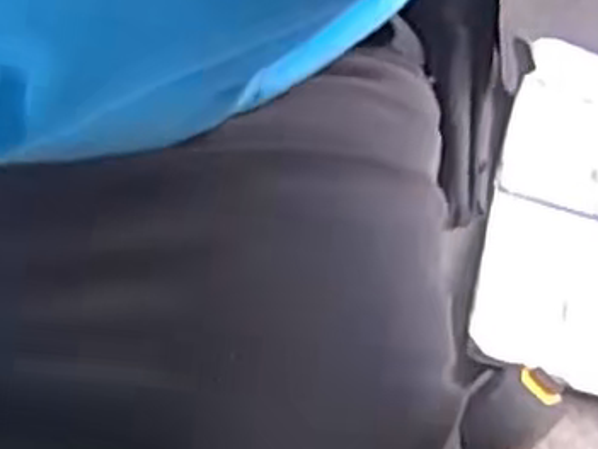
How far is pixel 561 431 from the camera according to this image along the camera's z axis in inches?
32.50

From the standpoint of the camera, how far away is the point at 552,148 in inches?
35.90

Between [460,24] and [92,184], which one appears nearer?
[92,184]

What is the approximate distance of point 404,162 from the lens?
47.8 centimetres

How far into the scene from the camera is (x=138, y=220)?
0.400m

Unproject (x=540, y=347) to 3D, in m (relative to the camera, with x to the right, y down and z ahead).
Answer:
(0.180, 0.092, 0.855)

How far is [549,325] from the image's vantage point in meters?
0.852

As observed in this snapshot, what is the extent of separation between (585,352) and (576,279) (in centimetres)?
5.5

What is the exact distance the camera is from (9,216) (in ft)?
1.315

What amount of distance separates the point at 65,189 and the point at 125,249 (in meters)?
0.032

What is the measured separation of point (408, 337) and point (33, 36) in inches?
6.75

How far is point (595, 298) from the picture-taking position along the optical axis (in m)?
0.856

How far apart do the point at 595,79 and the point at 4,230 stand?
66.2 cm

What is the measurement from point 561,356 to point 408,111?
1.351ft

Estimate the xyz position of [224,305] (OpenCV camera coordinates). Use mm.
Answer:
(-25, 27, 387)

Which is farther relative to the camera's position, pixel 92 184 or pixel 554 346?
pixel 554 346

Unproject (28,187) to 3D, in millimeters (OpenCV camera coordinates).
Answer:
(-96, -13, 405)

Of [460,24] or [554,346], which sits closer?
[460,24]

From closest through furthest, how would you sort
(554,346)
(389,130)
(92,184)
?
(92,184)
(389,130)
(554,346)

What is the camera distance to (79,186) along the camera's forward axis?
1.331 feet

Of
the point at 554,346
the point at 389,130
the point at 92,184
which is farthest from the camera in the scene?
the point at 554,346

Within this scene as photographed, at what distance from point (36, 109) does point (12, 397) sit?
3.96 inches

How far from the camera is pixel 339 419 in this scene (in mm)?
371
